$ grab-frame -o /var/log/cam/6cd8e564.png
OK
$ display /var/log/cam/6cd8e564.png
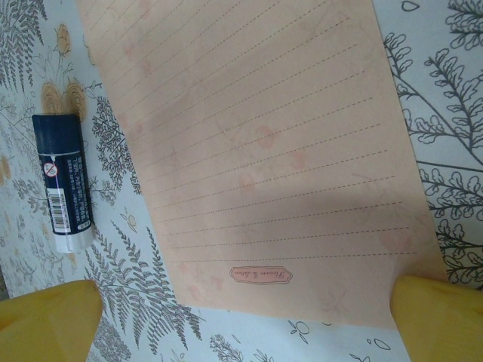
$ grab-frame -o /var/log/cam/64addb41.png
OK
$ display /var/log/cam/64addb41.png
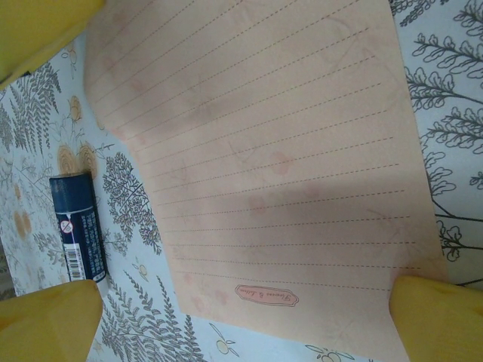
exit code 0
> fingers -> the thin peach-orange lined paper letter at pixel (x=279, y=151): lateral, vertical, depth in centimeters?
right by 1.3 centimeters, up by 3.5 centimeters, forward by 3.5 centimeters
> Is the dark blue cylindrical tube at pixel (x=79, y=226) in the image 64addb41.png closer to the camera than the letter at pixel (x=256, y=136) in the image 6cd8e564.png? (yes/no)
no
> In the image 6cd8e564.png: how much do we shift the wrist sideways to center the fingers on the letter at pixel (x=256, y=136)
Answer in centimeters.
right by 0.4 centimeters
